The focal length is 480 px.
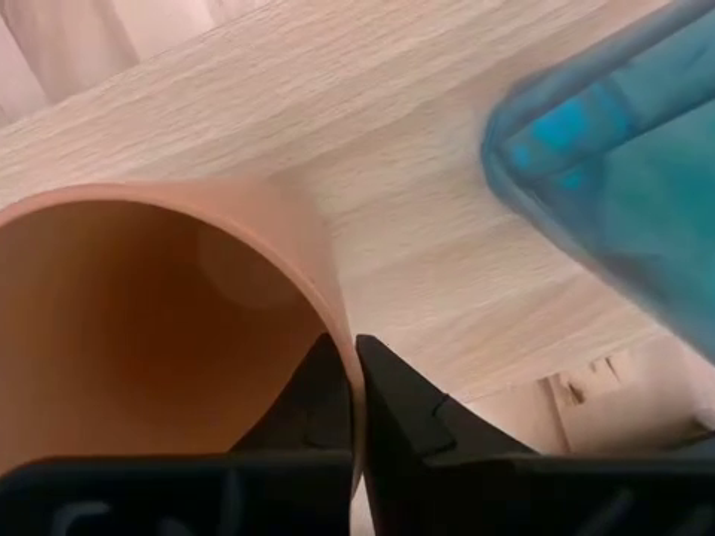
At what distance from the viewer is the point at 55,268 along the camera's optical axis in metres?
0.112

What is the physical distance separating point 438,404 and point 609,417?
0.268m

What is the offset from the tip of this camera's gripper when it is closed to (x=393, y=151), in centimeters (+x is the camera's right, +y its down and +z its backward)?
(1.4, -6.8, -9.6)

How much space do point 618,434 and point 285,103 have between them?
0.878ft

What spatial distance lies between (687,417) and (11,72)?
0.412 meters

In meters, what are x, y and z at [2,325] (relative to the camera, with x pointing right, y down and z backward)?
(-0.078, 0.013, -0.099)

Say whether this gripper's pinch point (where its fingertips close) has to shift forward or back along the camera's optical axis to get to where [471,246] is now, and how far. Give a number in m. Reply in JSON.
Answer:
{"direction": "forward", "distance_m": 0.110}

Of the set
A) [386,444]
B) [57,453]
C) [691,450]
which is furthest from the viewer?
[691,450]

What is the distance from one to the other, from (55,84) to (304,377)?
0.227m

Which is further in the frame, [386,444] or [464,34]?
[464,34]

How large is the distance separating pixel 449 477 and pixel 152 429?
100 millimetres

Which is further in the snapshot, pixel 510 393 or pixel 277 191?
pixel 510 393

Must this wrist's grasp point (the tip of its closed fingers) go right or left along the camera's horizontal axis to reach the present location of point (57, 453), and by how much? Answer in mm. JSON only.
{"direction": "left", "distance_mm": 69}

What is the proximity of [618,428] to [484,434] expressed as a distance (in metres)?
0.278

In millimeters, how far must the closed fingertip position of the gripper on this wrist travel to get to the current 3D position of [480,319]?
132

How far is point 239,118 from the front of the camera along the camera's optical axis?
19.7 cm

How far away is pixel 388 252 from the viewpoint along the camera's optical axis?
217 mm

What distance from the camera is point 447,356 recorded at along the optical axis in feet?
0.767

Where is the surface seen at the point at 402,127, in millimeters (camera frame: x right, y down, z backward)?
(18, -58, -203)

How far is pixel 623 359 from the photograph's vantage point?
28.6cm

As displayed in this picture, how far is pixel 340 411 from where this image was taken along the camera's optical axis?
0.070 meters

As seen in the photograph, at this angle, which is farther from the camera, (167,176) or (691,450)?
(691,450)

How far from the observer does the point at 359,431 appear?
8.5cm

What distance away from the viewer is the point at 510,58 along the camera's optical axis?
0.200 metres

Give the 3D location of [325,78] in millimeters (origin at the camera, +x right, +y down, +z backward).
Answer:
(-13, -77, -196)

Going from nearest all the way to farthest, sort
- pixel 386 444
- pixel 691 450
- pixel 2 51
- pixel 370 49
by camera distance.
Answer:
pixel 386 444
pixel 370 49
pixel 2 51
pixel 691 450

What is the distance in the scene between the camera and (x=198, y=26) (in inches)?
8.81
